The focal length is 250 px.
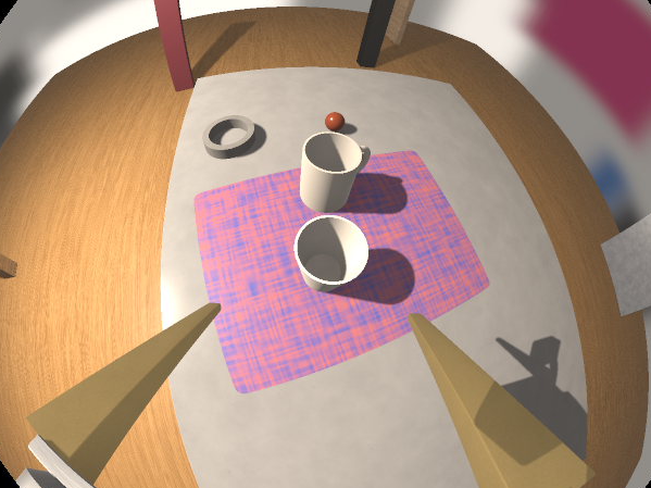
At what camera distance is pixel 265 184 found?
0.391 m

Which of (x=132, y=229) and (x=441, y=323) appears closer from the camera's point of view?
(x=441, y=323)

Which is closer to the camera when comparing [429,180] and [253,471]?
[253,471]

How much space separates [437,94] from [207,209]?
0.718 m

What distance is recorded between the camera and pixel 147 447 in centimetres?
60.4

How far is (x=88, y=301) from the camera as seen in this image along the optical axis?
2.641ft

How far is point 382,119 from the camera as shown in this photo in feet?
1.655

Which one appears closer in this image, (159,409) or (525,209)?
(525,209)

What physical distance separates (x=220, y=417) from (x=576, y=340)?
74.6 centimetres

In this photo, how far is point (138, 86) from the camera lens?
149.0 cm

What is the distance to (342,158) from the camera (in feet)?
1.194

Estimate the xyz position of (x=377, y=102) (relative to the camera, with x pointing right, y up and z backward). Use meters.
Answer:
(0.127, 0.349, -0.532)

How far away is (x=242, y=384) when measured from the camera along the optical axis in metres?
0.269

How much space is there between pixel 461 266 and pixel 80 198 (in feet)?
6.312

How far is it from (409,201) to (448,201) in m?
0.089

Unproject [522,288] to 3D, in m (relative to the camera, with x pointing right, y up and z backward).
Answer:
(0.388, -0.089, -0.375)

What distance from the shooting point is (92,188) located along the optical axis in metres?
1.043

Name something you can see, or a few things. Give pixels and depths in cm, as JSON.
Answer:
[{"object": "cup", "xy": [330, 252], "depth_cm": 34.3}, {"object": "ball", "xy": [335, 121], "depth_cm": 43.0}, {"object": "mug", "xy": [333, 158], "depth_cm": 37.3}]
